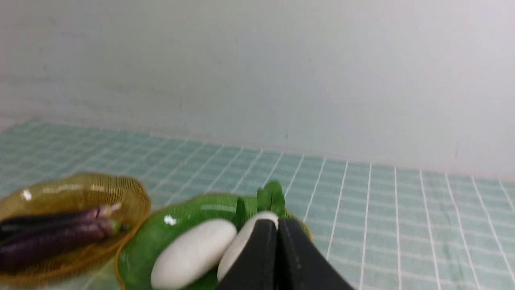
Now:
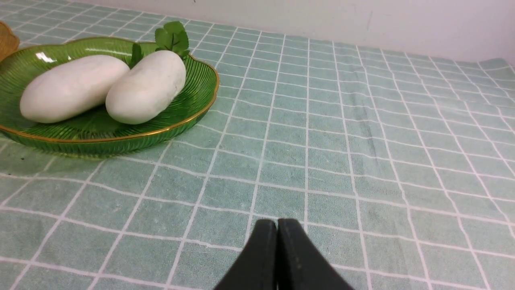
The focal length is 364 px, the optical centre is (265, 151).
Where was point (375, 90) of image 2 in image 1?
[469, 238]
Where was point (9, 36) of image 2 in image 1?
[144, 200]
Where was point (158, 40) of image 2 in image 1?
[260, 199]
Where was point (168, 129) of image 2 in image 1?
out of view
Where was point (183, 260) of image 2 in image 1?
out of view
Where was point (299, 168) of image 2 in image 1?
out of view
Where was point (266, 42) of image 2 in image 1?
[352, 176]
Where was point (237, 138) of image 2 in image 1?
out of view
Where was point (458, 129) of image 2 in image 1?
out of view
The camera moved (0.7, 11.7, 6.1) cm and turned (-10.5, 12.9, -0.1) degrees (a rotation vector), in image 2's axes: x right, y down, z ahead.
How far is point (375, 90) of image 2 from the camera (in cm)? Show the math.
In image 1: (469, 238)
Lens distortion: small
Without the rotation = (469, 238) rotated by (10.5, -12.9, 0.1) degrees = (368, 165)
Disparity in y = 165 - 90 = 75 px
Pixels from centre = 165 - 151 = 14 px
Depth = (focal length * move down - pixels from centre * move ahead) / disparity = (364 * 11.7 - 14 * 6.1) / 75 = (4258.8 - 85.4) / 75 = 4173.4 / 75 = 55.6 cm
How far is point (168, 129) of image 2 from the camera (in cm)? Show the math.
In image 1: out of view, so can't triangulate
Depth by eye: about 34.8 cm
